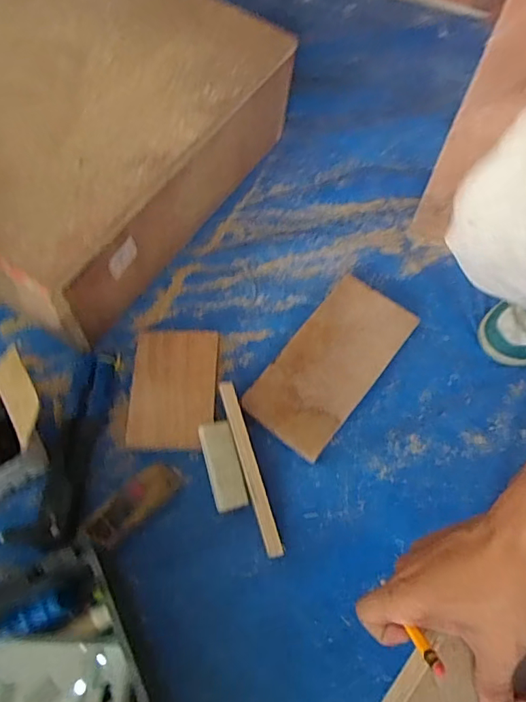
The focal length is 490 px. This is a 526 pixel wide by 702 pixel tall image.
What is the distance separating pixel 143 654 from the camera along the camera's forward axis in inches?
20.95

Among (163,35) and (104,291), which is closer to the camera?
(104,291)

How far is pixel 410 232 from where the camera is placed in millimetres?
810

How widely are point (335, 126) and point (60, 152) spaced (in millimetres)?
518

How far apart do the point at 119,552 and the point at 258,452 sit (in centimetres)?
20.1

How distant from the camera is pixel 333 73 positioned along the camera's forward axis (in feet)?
3.234

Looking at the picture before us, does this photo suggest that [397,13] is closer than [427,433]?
No

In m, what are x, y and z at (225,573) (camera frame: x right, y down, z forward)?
(-0.044, 0.262, 0.582)

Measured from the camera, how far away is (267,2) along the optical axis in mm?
1123

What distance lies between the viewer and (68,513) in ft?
1.891

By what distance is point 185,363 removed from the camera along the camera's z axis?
2.239 feet

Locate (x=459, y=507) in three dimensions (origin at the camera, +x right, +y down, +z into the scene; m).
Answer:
(0.243, 0.193, 0.609)

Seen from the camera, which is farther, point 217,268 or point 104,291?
point 217,268

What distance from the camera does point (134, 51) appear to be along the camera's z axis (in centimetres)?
70.2

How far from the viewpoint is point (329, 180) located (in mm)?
859

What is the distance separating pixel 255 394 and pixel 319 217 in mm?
342

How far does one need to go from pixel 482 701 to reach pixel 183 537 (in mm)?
370

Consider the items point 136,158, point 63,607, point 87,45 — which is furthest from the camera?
point 87,45

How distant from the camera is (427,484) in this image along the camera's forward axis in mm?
627

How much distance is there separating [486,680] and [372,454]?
1.146ft

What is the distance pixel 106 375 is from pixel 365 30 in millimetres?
928

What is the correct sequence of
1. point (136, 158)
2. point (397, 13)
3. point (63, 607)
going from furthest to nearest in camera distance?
point (397, 13)
point (136, 158)
point (63, 607)

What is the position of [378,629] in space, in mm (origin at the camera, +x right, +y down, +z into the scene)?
(77, 184, 327)
